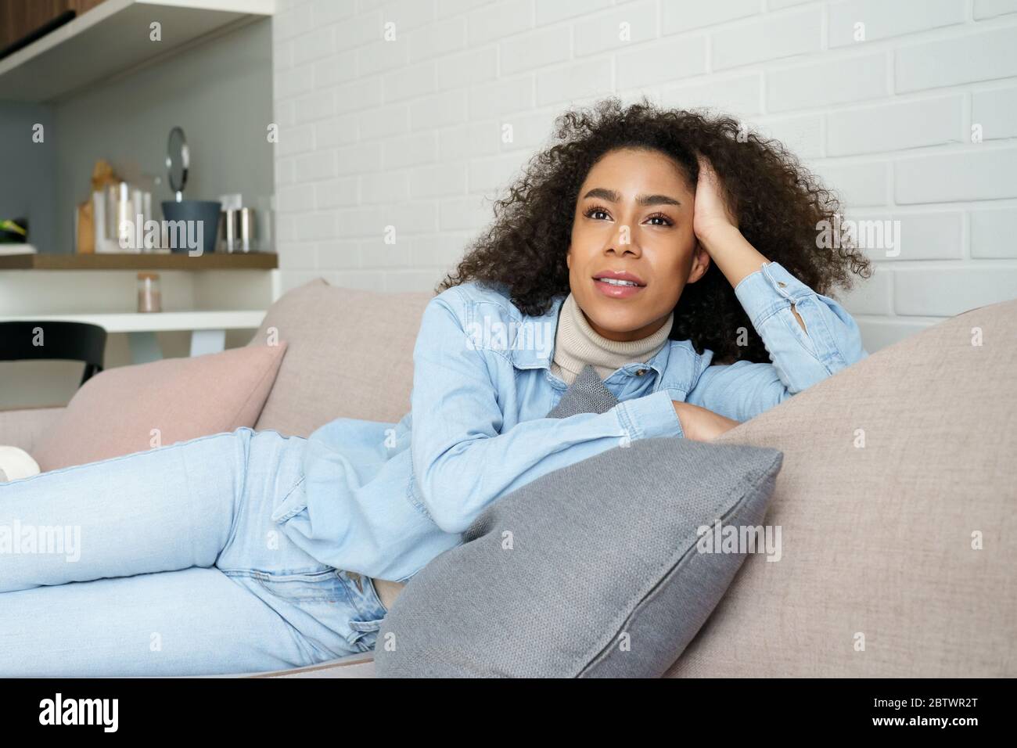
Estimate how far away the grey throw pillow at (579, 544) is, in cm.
102.6
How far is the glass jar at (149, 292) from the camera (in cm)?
362.3
